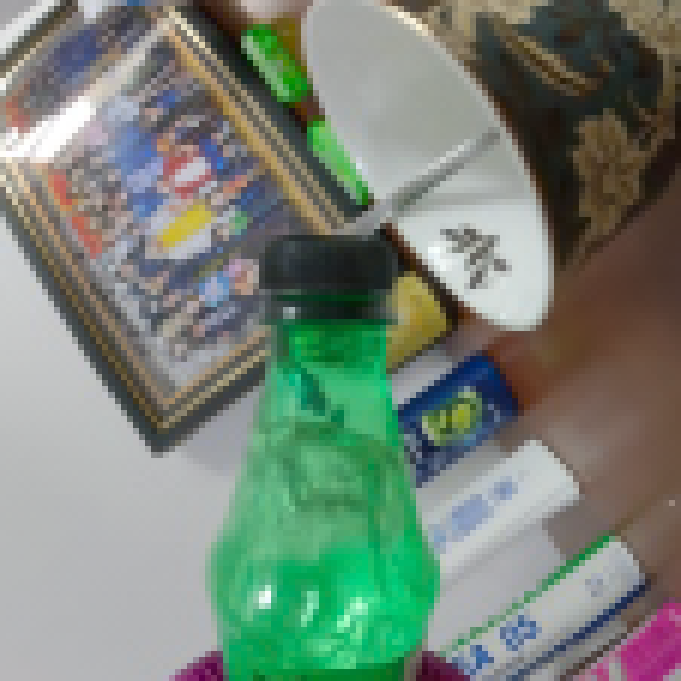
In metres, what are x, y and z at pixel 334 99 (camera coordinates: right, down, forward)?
(-0.001, -0.074, 0.148)

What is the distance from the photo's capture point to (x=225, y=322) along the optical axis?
1.906ft

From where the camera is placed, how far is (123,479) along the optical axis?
0.63 m

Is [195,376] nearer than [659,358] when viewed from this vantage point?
No

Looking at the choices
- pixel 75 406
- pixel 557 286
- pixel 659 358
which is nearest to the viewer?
pixel 557 286

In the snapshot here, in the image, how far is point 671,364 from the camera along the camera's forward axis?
8.37 inches

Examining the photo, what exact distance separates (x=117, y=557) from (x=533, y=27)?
736 millimetres

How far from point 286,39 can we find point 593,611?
1.818 feet

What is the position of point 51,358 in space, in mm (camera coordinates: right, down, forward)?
(-383, 9, 630)

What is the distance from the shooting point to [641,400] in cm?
25.6

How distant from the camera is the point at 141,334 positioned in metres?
0.59

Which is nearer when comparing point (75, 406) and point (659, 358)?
point (659, 358)

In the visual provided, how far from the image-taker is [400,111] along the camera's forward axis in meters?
0.15

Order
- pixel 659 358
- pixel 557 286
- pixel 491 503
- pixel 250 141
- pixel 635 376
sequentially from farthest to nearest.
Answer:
pixel 250 141, pixel 491 503, pixel 635 376, pixel 659 358, pixel 557 286

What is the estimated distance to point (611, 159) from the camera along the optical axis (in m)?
0.09

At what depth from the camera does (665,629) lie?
300 millimetres

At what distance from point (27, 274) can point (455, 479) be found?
2.092ft

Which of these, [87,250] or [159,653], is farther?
[159,653]

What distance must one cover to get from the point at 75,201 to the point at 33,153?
0.354 feet

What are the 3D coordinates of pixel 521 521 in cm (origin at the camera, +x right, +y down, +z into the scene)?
(16.6, 15.7, 43.7)

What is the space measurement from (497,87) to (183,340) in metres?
0.55

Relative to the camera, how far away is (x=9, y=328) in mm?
627

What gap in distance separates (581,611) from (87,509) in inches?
24.10
